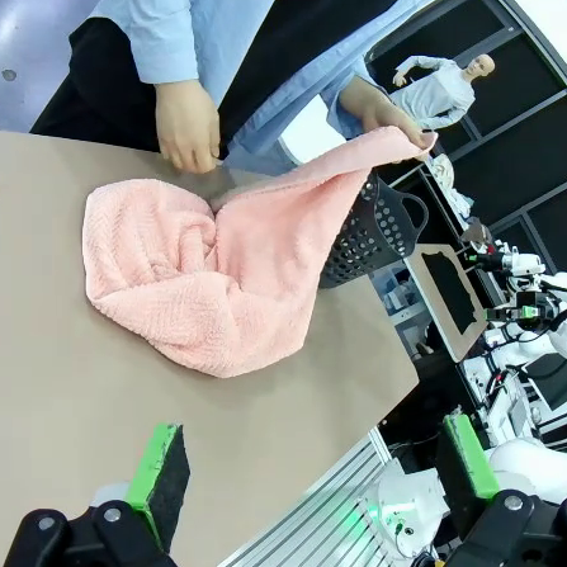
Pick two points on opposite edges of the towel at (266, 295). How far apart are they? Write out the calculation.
Actual size ≈ 26.4 cm
Edge pixels: (245, 188), (280, 360)
Size in pixels = √((280 - 245)² + (360 - 188)²) = 176 px
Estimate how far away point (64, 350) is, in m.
0.435
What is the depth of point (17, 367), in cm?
38.0
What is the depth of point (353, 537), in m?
0.897
